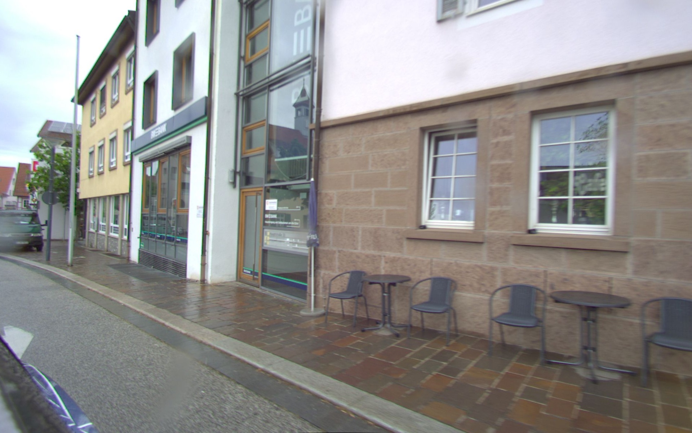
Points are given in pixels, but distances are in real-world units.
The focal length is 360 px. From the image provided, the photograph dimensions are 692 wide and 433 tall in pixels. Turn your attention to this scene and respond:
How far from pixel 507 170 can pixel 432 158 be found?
1.21m

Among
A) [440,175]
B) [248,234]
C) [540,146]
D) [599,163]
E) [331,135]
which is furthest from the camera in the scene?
[248,234]

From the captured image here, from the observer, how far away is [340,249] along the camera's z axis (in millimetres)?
6049

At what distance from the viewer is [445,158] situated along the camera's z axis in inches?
241

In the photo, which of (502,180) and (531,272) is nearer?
(531,272)

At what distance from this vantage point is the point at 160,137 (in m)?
11.5

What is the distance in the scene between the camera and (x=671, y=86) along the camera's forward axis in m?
3.56

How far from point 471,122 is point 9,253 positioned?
963 inches

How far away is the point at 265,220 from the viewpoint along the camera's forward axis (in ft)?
26.5

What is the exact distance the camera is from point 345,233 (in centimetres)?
597

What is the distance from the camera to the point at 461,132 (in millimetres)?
5334

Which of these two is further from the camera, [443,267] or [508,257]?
[443,267]

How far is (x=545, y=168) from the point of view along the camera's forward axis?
173 inches

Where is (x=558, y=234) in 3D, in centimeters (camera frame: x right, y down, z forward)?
(255, 22, 419)

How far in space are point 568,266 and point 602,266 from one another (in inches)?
12.2

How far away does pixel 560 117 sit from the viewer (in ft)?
14.5

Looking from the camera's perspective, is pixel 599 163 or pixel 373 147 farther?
pixel 373 147

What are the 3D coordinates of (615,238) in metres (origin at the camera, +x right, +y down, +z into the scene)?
(2.83, 0.23, 3.70)

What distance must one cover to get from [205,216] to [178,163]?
4126mm

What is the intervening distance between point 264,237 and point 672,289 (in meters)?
6.66

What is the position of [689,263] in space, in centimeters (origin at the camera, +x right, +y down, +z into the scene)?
(333, 45, 344)

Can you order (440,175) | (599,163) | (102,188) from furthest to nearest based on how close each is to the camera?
(102,188) → (440,175) → (599,163)

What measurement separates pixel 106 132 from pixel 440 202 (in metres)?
21.1
